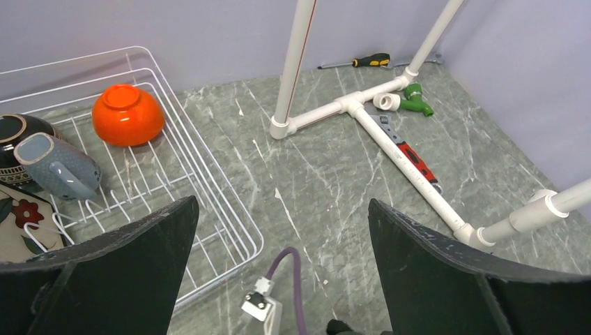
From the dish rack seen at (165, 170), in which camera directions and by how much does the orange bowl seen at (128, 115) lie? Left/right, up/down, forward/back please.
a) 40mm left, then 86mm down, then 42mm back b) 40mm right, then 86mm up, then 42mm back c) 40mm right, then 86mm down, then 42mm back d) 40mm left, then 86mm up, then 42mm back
d
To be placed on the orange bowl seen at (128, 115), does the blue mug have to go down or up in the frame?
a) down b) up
b
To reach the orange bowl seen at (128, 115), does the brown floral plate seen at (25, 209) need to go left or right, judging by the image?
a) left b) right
b
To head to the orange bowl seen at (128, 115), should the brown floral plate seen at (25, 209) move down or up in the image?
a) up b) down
a
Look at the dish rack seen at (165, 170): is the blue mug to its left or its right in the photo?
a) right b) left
b
